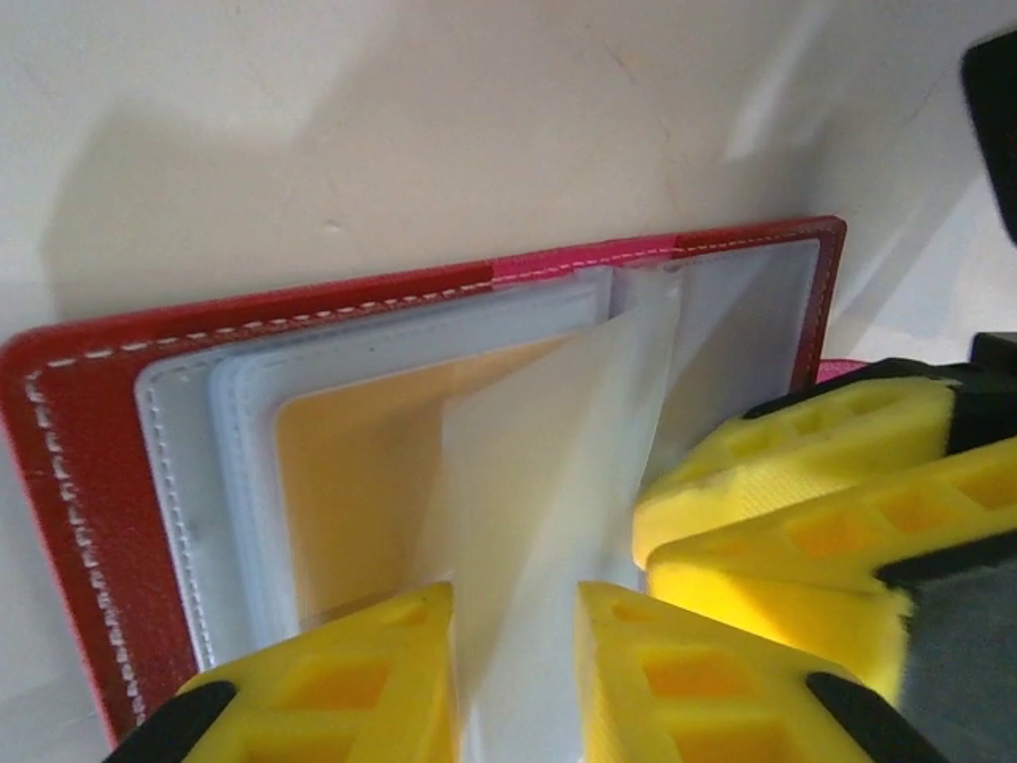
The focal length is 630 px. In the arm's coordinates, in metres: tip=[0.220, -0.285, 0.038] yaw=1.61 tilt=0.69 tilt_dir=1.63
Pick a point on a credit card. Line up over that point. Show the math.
Credit card: pixel (358, 495)
Where the gripper would land: (459, 559)
Gap right in the image ≈ -0.015 m
Gap up in the image ≈ 0.020 m
Image right, in the arm's axes = (cos(yaw), sin(yaw)) = (cos(1.61), sin(1.61)) = (-0.039, 0.999)
Image up, in the arm's axes = (-sin(yaw), cos(yaw)) = (-0.999, -0.039)
Move = gap right × image right + gap up × image up = -0.015 × (-0.039, 0.999) + 0.020 × (-0.999, -0.039) = (-0.019, -0.016) m
Goal = tip + move = (0.220, -0.285) + (-0.019, -0.016) = (0.201, -0.301) m
Distance to move = √((-0.019)² + (-0.016)²) = 0.025 m
Already lined up (within 0.02 m)? 0.025 ≥ 0.02, so no
